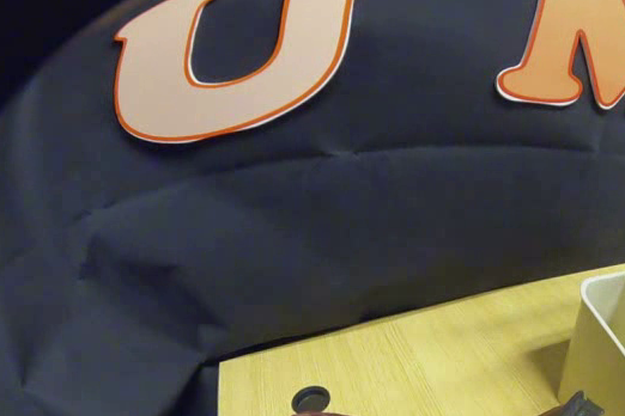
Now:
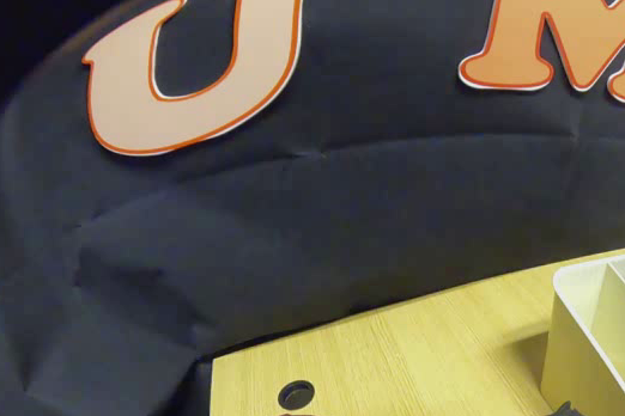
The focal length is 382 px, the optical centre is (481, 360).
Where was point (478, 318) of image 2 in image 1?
[492, 328]
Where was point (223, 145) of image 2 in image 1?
[254, 138]
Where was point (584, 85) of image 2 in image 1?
[609, 103]
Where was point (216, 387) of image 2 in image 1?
[223, 392]
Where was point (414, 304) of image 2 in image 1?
[428, 312]
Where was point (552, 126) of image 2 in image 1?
[576, 141]
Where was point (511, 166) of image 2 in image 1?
[533, 179]
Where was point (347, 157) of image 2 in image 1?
[379, 160]
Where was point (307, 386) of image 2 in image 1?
[321, 392]
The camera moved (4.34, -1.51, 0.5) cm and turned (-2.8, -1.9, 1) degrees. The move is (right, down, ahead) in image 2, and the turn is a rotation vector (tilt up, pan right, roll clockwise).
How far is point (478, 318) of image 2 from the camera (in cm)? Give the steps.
Same point in image 1: (492, 328)
Lens distortion: small
Without the rotation = (492, 328) rotated by (2.8, 1.9, -1) degrees = (504, 309)
Shift in x = 504 - 478 = 26 px
Pixels from centre = 504 - 481 = 23 px
Depth = (focal length * move right - pixels from centre * move ahead) / shift = (382 * 4.34 - 23 * 0.5) / 26 = (1657.88 - 11.5) / 26 = 1646.38 / 26 = 63.3 cm
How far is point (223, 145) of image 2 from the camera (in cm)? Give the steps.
Same point in image 1: (254, 138)
Lens distortion: too large to triangulate
Estimated depth ≈ 28.4 cm
